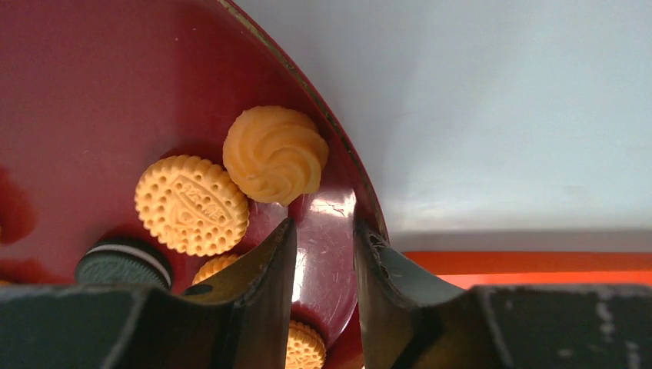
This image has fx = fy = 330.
To set a cup down as far from the round cookie at <191, 204> as possible, which side of the image should it go on, right or left? Answer: Right.
If y increases upward from the bottom of the image, is the y of the round cookie at <191, 204> minus the y of the dark cookie at <123, 262> positive or negative? Answer: Positive.
The plate at <116, 92> lands on which side, right or left, if the image is flipped top-to-bottom? Answer: Left.
If the swirl cookie at <275, 153> and the dark cookie at <123, 262> traded places in a tray, with the dark cookie at <123, 262> moving to where the swirl cookie at <275, 153> is, which way in the image would the dark cookie at <123, 262> move, right or left? Answer: Right.
Compared with the dark cookie at <123, 262>, which side edge of the frame is the swirl cookie at <275, 153> closer to, right or left? Answer: Right.
